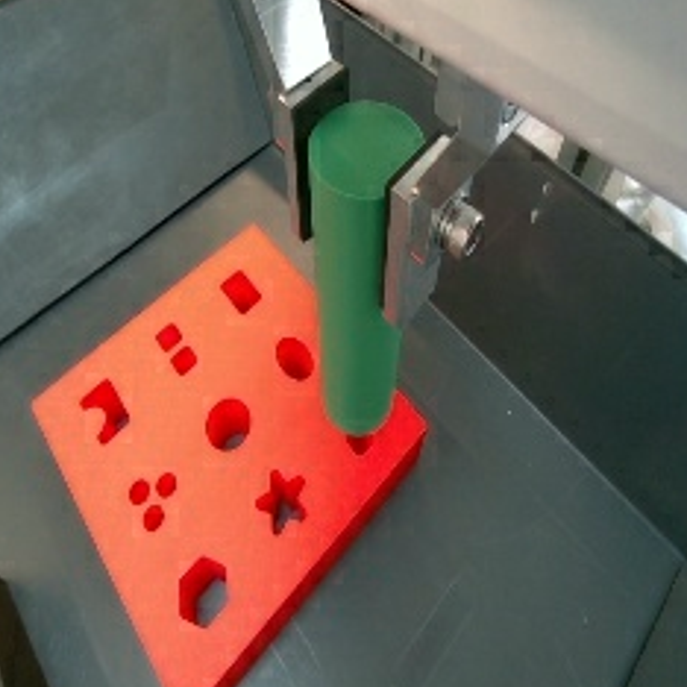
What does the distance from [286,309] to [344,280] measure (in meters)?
0.276

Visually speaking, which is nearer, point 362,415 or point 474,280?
point 362,415

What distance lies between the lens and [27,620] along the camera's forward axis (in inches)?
13.32

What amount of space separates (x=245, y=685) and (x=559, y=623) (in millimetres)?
238

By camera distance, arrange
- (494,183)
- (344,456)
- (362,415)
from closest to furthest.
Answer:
(362,415), (344,456), (494,183)

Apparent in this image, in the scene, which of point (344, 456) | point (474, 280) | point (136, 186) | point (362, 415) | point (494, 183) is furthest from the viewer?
point (136, 186)

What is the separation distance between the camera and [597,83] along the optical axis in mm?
64

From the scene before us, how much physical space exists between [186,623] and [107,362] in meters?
0.178

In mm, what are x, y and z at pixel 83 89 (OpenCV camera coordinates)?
(-271, -199, 470)

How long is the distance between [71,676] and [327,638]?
186mm

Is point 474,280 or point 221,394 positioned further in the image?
point 474,280

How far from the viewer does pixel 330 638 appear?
0.340 m

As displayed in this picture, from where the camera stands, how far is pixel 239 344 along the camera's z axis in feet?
1.277

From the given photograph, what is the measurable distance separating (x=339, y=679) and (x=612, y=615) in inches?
8.38

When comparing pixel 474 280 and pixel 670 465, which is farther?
pixel 474 280

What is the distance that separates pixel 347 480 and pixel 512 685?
163 millimetres

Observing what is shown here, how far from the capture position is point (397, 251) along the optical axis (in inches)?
4.63

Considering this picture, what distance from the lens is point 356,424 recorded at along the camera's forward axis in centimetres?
18.8

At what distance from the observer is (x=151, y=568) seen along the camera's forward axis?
1.016 feet

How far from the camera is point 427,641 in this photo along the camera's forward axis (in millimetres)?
341

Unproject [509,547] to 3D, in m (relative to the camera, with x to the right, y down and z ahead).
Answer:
(0.135, 0.125, 0.372)

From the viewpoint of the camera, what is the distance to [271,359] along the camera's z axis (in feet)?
1.259

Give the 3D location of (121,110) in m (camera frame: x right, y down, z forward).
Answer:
(-0.239, -0.189, 0.488)
